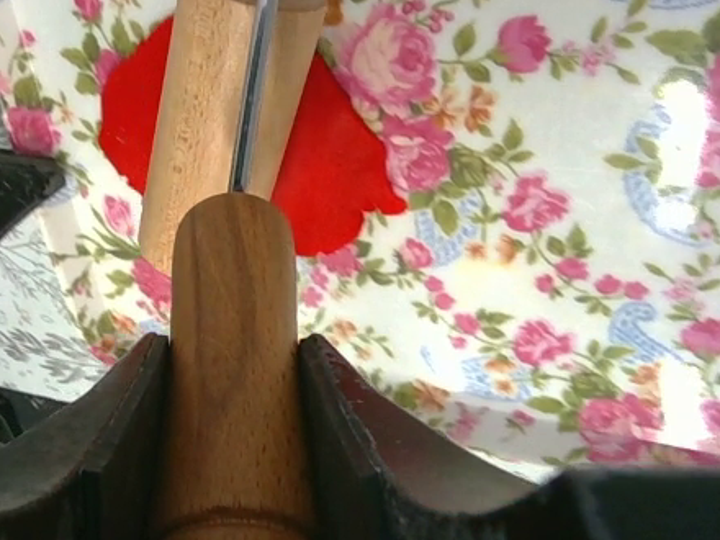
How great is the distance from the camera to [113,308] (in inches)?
13.06

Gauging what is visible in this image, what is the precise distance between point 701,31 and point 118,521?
181 mm

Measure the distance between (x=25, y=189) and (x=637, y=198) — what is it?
22.5 cm

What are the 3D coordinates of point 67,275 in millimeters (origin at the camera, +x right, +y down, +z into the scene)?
(-141, 3, 325)

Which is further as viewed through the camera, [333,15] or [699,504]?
[333,15]

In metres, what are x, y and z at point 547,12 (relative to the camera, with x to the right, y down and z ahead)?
(0.049, -0.070, 0.201)

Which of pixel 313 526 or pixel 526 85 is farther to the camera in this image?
pixel 526 85

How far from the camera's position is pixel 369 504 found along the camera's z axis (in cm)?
7.8

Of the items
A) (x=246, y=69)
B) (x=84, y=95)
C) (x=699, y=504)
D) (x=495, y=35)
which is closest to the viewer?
(x=699, y=504)

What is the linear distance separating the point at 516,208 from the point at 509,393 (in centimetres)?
7.8

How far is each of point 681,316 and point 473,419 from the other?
8.8 centimetres

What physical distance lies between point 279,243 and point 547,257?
0.398 feet

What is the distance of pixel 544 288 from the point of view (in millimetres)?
247

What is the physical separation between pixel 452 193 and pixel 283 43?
80 millimetres

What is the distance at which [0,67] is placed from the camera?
0.897 feet

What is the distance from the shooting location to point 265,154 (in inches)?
8.26

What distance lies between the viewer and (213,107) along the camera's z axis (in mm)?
185

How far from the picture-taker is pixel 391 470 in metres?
0.080

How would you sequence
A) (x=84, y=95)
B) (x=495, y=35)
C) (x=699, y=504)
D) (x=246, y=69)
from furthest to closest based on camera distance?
(x=84, y=95), (x=495, y=35), (x=246, y=69), (x=699, y=504)

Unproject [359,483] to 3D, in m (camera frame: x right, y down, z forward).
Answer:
(0.000, 0.024, 0.082)

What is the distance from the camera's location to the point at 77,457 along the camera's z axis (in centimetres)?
8.0

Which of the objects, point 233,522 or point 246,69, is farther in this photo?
point 246,69

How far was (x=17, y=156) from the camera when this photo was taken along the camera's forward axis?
0.903 feet
